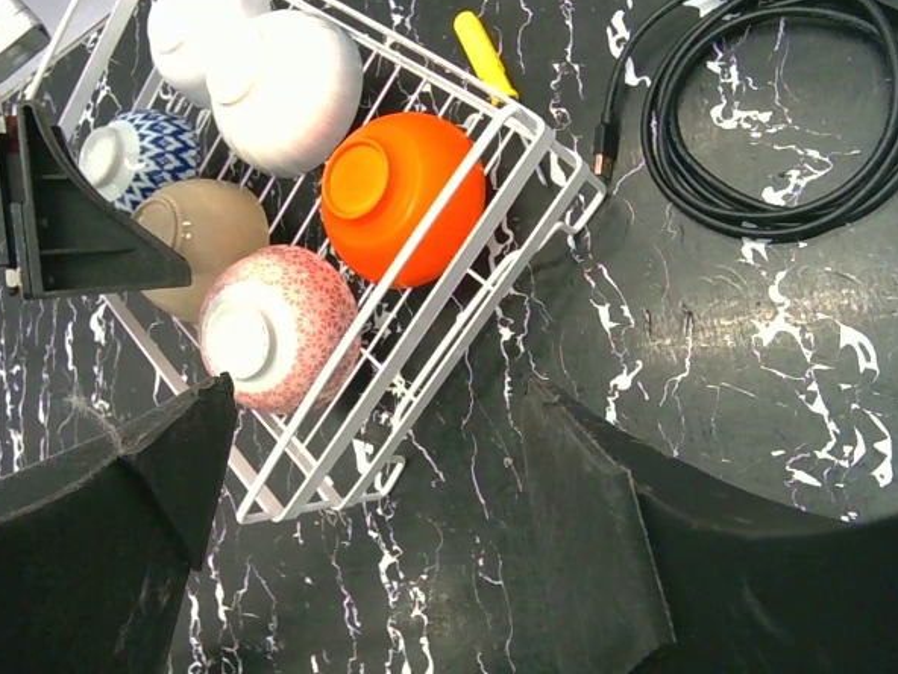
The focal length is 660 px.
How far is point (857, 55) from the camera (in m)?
0.34
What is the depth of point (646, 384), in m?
0.38
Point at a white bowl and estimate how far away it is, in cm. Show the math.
Pixel: (284, 81)
Endpoints: (229, 146), (343, 32)
Span in the image = √((343 − 229)² + (146 − 32)²) = 161 px
True span ≈ 11.0 cm
Depth = focal length × true span / span in the image = 660 × 11.0 / 161 = 45.1 cm
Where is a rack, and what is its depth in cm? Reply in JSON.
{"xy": [328, 465], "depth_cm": 36.3}
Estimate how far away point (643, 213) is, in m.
0.39
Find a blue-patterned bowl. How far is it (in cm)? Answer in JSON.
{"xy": [140, 154], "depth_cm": 52.0}
